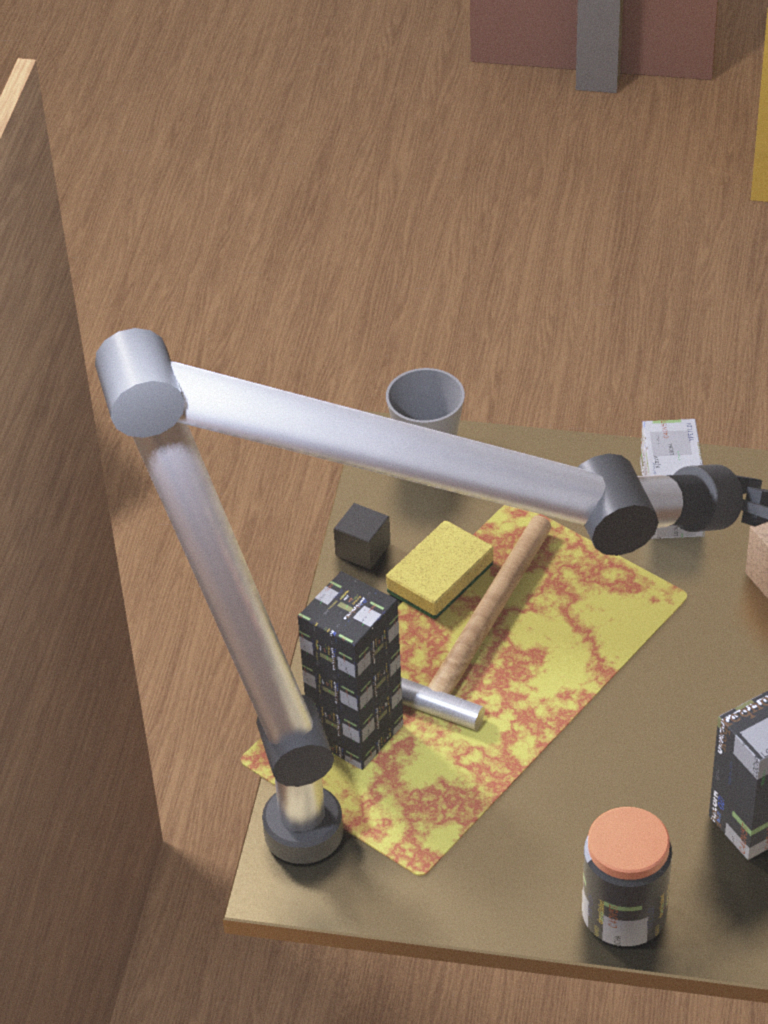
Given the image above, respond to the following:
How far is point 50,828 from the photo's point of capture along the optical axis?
3.12m

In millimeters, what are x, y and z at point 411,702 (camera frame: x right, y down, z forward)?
(29, 202, 2674)

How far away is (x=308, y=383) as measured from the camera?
14.527ft

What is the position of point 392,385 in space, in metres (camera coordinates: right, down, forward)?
(0.010, -0.146, 2.915)

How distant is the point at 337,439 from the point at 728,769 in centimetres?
61.8

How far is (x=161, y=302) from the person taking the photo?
180.75 inches

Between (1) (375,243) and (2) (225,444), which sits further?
(1) (375,243)

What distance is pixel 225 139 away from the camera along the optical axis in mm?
4919

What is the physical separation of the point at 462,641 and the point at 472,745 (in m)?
0.13

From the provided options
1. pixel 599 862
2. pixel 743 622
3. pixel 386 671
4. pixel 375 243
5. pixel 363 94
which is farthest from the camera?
pixel 363 94

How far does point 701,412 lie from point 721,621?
161.7 cm

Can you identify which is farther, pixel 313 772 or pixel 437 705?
pixel 437 705

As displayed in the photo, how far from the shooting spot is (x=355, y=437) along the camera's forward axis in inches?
83.73

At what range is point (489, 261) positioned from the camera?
4639 mm

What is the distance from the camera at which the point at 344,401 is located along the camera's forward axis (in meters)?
4.39

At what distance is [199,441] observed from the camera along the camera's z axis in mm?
4336

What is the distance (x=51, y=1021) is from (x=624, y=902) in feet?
3.51
